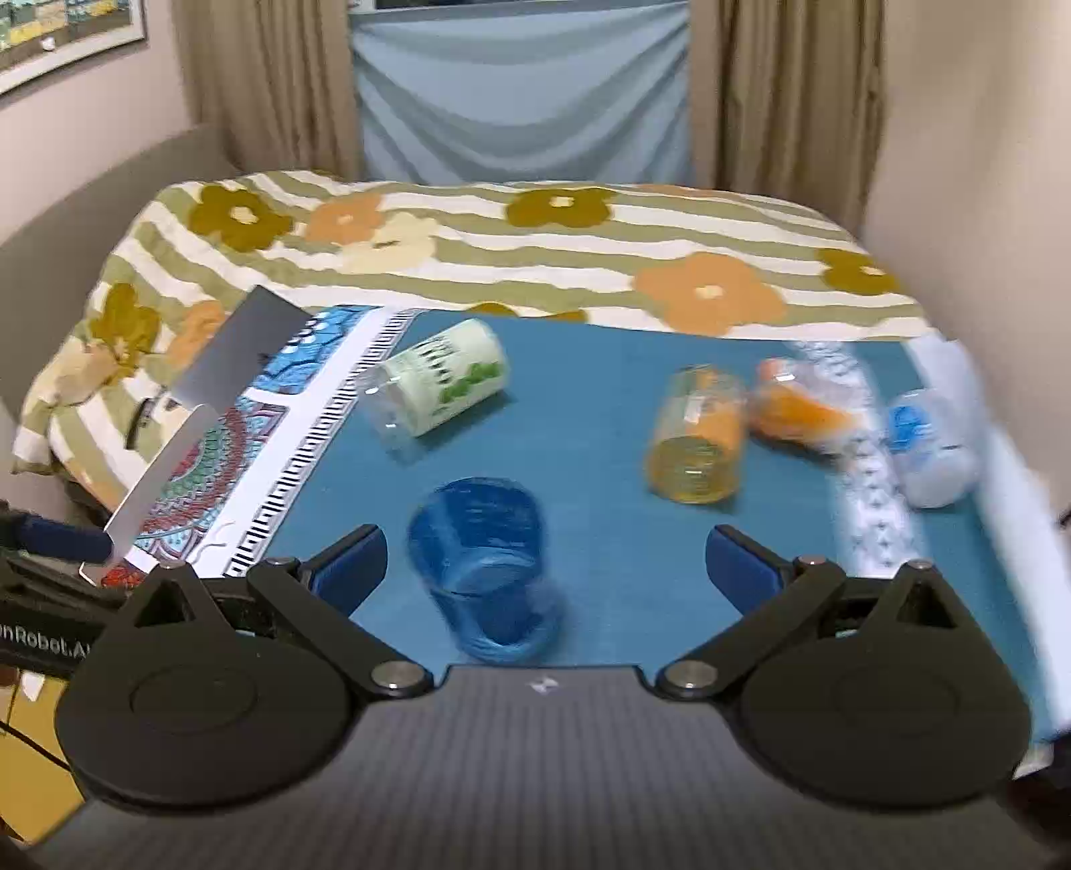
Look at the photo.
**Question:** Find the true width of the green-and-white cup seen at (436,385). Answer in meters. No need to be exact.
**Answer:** ~0.06 m

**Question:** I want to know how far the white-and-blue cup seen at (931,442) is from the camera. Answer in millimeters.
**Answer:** ~272 mm

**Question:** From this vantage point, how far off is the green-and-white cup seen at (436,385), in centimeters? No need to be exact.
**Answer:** ~35 cm

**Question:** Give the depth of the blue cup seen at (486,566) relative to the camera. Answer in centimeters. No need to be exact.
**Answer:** ~25 cm

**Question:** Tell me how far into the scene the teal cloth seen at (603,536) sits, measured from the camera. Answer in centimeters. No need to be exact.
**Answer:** ~31 cm

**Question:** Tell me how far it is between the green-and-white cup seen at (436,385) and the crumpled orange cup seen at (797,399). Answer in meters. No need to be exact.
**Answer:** ~0.26 m

